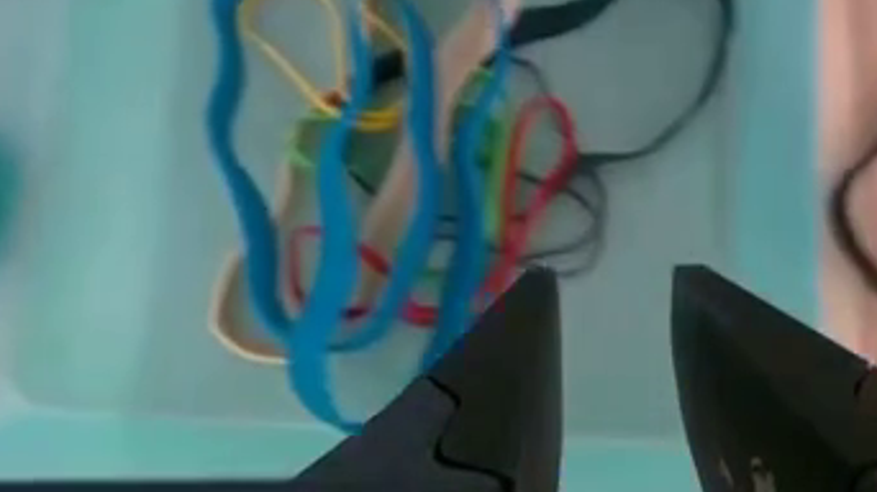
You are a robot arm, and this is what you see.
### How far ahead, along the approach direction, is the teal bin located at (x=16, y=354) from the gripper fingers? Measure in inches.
It's 5.1 inches.

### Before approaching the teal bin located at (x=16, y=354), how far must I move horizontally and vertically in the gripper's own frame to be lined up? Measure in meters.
Move the gripper 0.178 meters left and 0.098 meters down.

